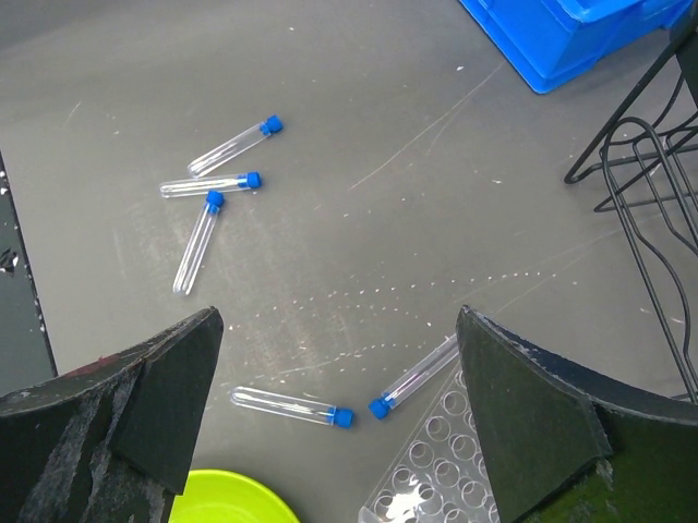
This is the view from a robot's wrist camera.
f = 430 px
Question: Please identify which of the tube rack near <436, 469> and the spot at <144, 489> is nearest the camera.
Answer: the spot at <144, 489>

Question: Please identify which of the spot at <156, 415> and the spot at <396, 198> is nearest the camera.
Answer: the spot at <156, 415>

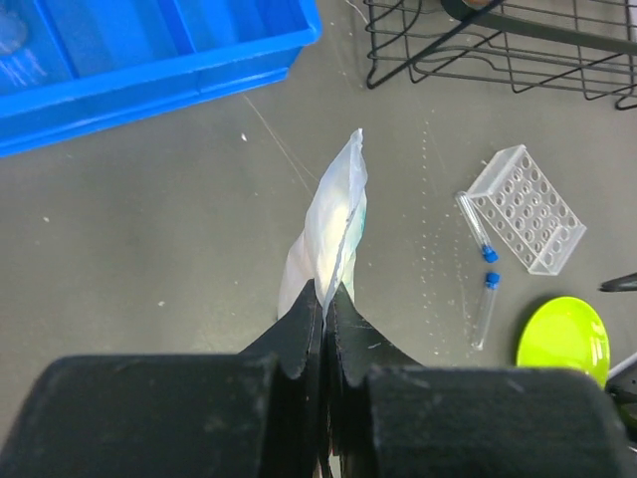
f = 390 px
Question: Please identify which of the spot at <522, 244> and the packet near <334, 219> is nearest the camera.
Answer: the packet near <334, 219>

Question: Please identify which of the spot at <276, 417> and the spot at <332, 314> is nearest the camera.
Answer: the spot at <276, 417>

